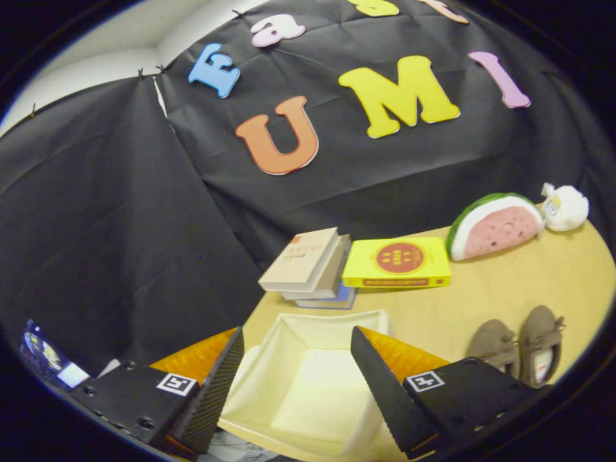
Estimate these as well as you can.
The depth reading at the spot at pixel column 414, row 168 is 27.4 in.
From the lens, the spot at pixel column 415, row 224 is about 30.9 in away.
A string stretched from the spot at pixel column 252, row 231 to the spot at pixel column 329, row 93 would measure 30.8 in.
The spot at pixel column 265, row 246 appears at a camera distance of 41.3 in.
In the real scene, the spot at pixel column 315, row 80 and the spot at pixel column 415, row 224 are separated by 29.9 in, point to point.
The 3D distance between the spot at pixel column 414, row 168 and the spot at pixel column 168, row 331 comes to 49.4 in.
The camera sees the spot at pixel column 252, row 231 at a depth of 40.7 in.
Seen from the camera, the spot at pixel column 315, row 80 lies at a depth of 25.6 in.
